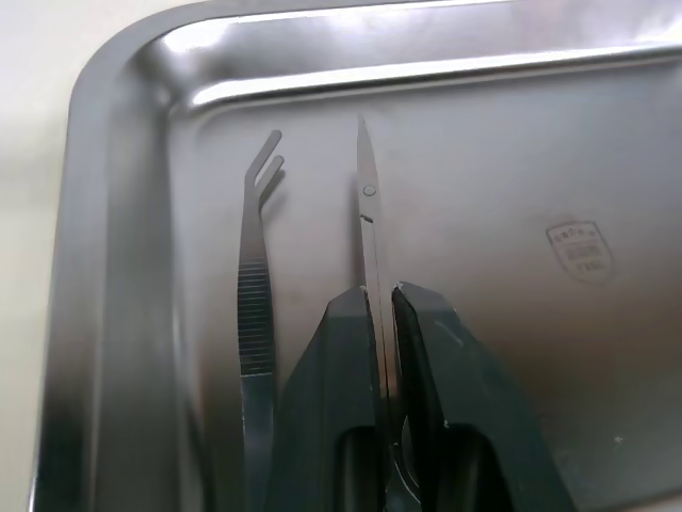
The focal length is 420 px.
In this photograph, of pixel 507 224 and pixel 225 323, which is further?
pixel 507 224

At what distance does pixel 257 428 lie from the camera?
0.091 metres

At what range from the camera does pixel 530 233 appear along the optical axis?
12.5cm

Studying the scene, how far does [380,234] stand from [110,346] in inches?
2.80

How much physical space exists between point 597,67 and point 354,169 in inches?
4.39

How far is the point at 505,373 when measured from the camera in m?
0.066

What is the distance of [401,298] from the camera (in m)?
0.086

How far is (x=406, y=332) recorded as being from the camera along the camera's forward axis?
0.077 m

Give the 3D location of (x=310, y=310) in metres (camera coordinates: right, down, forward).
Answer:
(-0.008, 0.014, 0.109)

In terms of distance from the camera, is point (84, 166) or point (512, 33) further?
point (512, 33)

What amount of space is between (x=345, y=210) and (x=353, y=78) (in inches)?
2.10

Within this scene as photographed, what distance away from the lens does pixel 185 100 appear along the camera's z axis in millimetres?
136

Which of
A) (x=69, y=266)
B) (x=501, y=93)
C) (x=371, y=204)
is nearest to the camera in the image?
(x=69, y=266)

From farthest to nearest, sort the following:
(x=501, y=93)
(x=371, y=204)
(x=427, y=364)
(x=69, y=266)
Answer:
1. (x=501, y=93)
2. (x=371, y=204)
3. (x=69, y=266)
4. (x=427, y=364)

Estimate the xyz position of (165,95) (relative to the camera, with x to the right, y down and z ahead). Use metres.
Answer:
(-0.058, -0.053, 0.138)

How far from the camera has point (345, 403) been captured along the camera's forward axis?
61mm

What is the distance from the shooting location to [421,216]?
12.5 cm

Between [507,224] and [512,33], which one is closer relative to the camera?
[507,224]

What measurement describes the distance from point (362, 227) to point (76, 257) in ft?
0.232

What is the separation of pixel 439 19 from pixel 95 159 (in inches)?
5.29

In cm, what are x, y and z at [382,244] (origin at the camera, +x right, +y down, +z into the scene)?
(1.1, -0.3, 11.5)

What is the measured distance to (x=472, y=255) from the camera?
0.394 ft

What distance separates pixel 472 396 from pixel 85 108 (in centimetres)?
13.1
